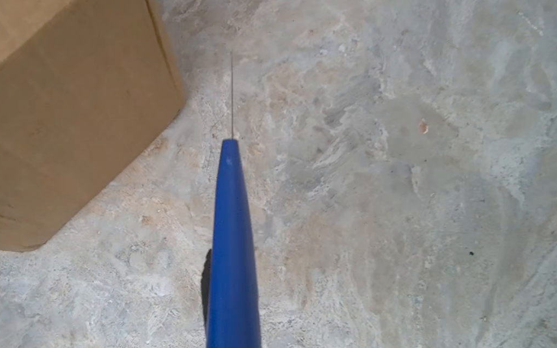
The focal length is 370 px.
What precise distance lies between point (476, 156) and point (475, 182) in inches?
0.80

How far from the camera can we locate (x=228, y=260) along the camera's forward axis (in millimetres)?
96

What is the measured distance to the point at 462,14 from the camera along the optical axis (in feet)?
1.200

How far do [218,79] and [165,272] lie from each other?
162mm

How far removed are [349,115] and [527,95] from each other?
5.71 inches

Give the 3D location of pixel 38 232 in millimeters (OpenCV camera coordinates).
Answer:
(-186, 41, 258)

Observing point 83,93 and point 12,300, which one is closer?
point 83,93

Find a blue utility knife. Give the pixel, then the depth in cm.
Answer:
(232, 250), 9.8 cm

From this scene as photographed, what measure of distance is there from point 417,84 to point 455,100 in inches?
1.29

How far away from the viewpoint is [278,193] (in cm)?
30.6

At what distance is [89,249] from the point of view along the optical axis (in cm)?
27.9

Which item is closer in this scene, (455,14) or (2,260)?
(2,260)

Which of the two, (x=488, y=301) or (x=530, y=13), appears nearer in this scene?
(x=488, y=301)

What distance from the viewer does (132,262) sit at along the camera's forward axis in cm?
27.9

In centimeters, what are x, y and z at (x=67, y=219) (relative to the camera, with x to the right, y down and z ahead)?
(-17.4, 3.4, 27.9)

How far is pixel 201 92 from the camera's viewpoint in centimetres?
32.7

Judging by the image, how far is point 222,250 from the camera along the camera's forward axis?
9.8 cm

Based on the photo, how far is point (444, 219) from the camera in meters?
0.311
